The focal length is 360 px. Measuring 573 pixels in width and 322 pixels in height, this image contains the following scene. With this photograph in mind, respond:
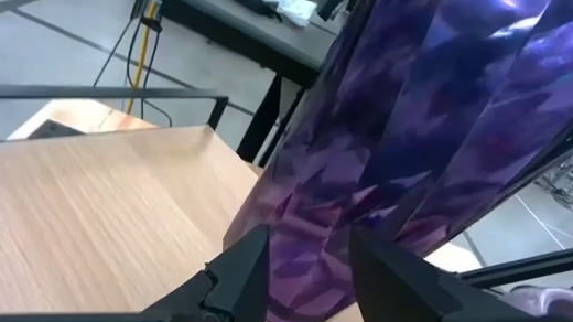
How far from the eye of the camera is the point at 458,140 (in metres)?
0.10

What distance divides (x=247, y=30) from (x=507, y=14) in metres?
0.60

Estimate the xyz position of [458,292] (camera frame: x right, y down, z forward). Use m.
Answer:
(0.031, 0.024, 0.064)

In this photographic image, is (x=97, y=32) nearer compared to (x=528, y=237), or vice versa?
(x=97, y=32)

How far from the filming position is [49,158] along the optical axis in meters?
0.20

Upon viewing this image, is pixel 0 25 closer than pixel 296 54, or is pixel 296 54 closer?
pixel 296 54

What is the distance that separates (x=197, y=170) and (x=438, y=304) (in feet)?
0.70

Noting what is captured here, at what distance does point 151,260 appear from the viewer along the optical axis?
0.18m

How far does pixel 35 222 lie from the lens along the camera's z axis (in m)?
0.16

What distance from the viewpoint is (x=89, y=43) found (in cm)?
219.2

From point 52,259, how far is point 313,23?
2.705ft

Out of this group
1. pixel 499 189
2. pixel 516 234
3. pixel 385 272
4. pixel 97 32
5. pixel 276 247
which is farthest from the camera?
pixel 516 234

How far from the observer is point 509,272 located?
0.45 m

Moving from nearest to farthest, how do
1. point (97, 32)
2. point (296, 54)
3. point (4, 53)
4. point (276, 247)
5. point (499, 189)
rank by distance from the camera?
point (499, 189), point (276, 247), point (296, 54), point (4, 53), point (97, 32)

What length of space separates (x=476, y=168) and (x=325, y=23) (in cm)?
86.8

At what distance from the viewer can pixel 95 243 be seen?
0.560 ft

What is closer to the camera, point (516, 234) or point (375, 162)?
point (375, 162)

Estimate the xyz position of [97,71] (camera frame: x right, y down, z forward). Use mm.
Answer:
(-1067, -506, 2000)

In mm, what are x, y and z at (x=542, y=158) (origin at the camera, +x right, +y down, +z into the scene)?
(73, -1, 103)

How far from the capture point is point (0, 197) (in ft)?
0.54

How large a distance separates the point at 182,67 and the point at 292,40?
6.350 ft

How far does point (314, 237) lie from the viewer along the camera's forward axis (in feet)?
0.42
